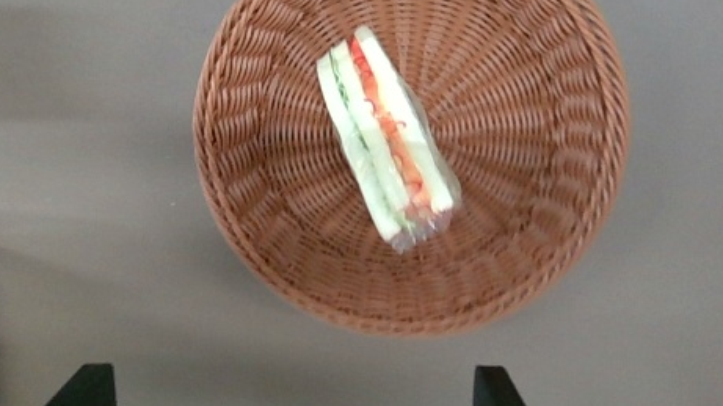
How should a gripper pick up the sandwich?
Gently, without squeezing hard
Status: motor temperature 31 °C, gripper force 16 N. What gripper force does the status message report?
16 N
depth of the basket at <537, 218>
About 45.1 cm.
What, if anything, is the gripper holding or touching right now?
Nothing
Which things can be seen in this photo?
A wrapped sandwich in a brown wicker basket on a grey surface, with two dark gripper fingertips at the bottom edge.
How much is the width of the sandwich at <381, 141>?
About 5.4 cm.
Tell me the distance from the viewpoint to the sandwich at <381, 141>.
About 36.9 cm.
